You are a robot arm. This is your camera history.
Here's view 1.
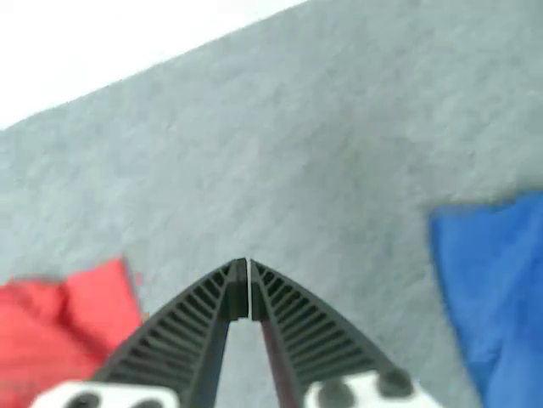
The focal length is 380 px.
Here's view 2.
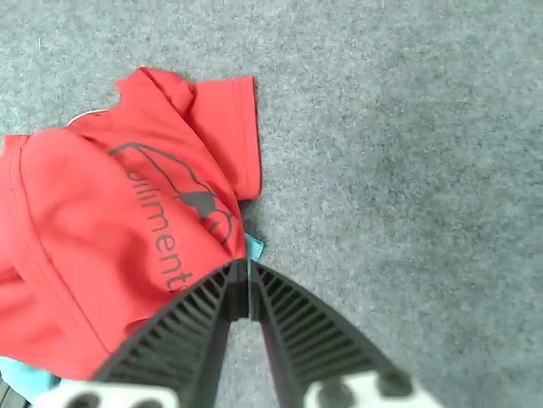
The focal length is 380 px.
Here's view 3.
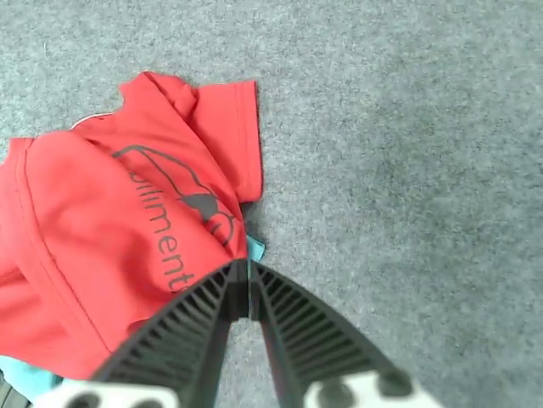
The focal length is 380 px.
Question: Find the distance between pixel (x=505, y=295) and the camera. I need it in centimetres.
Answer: 27.3 centimeters

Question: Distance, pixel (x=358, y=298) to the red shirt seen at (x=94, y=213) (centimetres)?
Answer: 18.6 centimeters

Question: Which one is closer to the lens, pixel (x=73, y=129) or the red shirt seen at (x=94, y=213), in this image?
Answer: the red shirt seen at (x=94, y=213)

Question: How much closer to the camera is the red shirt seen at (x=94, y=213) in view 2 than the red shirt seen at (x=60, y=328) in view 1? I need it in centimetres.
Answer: 5.7 centimeters

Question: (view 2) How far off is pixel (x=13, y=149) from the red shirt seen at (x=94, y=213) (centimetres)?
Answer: 6.9 centimeters

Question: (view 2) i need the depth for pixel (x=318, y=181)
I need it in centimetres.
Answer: 28.9 centimeters

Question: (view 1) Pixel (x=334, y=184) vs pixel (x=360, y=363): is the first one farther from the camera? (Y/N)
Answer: Y

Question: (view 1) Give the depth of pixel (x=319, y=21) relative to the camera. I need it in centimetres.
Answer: 30.6 centimeters

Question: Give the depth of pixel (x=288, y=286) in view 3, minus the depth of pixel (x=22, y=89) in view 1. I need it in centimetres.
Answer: -21.5 centimeters

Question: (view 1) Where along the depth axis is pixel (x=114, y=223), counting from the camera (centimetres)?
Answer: 31.4 centimeters

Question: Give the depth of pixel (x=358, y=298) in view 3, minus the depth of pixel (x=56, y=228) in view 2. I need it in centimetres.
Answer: 6.6 centimeters

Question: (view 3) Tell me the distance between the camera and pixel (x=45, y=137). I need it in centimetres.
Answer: 24.6 centimeters

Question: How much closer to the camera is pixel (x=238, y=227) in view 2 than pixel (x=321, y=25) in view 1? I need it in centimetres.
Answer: 5.1 centimeters

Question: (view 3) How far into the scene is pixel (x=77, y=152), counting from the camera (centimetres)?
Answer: 24.5 centimeters

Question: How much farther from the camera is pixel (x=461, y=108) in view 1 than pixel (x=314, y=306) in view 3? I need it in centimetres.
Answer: 19.3 centimeters

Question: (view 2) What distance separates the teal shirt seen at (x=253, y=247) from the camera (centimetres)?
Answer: 27.5 centimeters

